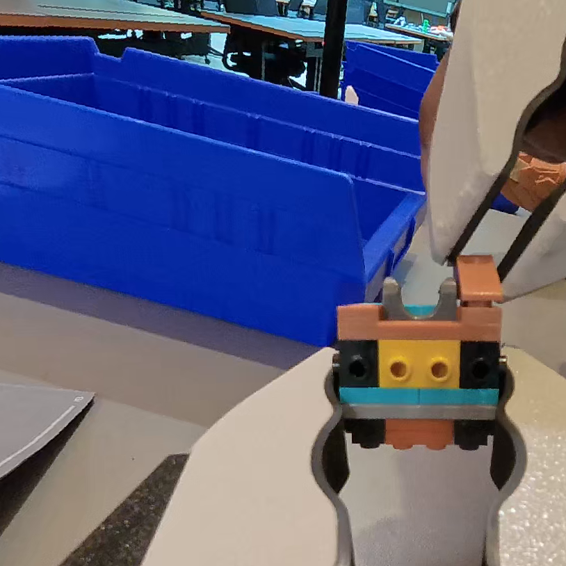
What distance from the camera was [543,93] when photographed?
116mm

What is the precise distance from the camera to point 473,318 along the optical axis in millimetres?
104

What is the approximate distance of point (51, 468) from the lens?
0.24 metres

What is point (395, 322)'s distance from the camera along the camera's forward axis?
0.357ft

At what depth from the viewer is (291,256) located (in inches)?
12.11

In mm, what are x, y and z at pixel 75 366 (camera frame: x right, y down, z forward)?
(-95, 45, 301)

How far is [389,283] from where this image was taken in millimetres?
117

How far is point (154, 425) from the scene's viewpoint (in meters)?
0.26

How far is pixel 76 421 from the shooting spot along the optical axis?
10.36 inches

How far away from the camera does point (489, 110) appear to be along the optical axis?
117 mm
